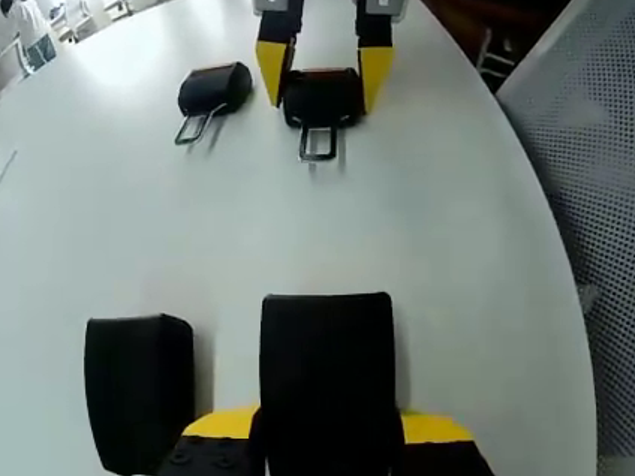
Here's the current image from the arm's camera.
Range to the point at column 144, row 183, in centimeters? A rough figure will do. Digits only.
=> 18
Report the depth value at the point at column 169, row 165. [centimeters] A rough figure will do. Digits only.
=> 18
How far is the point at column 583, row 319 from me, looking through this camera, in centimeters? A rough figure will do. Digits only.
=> 12
